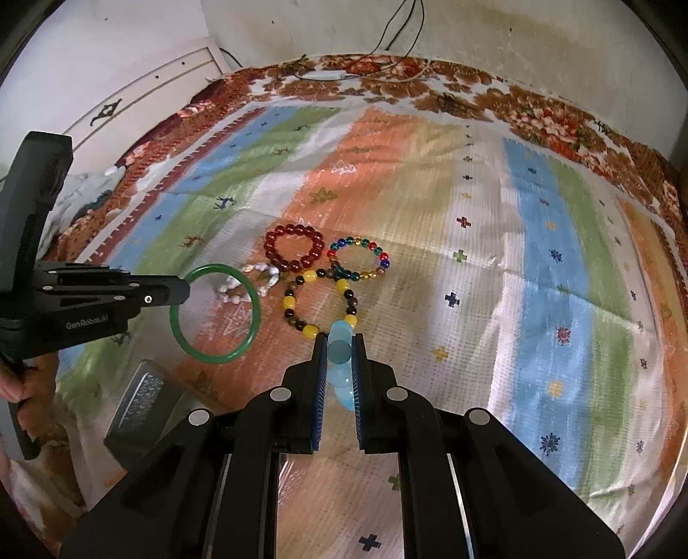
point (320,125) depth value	0.474 m.
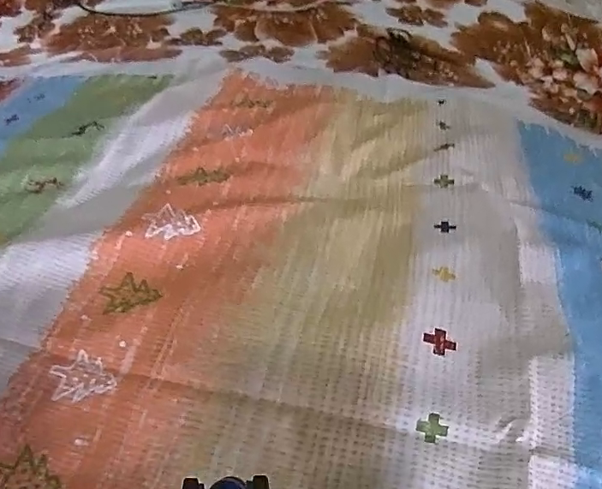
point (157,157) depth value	0.441 m.
